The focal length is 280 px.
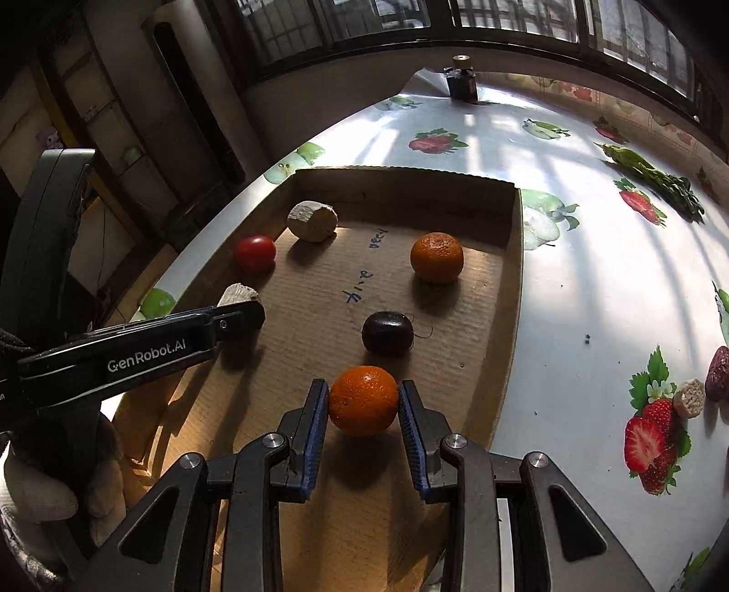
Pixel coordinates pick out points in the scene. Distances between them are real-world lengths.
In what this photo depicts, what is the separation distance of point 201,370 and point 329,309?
10.5 centimetres

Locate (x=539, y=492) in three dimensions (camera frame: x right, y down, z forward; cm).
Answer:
(4.7, 4.7, 5.1)

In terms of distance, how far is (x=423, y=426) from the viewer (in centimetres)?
8.4

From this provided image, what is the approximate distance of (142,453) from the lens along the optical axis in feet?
0.48

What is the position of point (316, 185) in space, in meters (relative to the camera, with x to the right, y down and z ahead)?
(-0.041, -0.120, 0.239)

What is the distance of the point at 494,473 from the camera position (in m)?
0.07

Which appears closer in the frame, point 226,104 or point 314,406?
point 314,406

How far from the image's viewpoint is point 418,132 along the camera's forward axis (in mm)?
319

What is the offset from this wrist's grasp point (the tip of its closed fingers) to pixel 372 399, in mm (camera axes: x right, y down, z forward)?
(4, -2, -20)

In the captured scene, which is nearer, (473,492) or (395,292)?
(473,492)

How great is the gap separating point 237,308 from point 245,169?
1790 millimetres

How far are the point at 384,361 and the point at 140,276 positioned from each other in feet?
5.28

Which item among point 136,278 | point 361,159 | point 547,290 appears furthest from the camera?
point 136,278

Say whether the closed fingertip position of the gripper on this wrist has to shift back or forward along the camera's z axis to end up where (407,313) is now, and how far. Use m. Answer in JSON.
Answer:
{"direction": "forward", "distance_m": 0.035}

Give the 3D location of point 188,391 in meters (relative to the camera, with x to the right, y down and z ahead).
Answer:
(-0.126, 0.056, 0.171)

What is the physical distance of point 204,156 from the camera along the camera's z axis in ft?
4.47

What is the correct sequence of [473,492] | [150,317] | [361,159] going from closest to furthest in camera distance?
[473,492]
[150,317]
[361,159]

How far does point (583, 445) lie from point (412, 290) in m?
0.14

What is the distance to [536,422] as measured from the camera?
0.372 feet

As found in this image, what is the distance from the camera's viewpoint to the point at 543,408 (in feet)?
0.38

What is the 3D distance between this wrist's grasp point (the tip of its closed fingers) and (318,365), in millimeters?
39

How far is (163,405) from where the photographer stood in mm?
168

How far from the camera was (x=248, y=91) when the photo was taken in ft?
4.13

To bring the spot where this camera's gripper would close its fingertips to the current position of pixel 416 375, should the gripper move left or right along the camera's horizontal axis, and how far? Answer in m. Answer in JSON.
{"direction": "right", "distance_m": 0.029}

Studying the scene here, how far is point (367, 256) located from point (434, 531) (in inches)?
6.93

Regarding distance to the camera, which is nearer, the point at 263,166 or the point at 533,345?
the point at 533,345

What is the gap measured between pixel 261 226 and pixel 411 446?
0.21 m
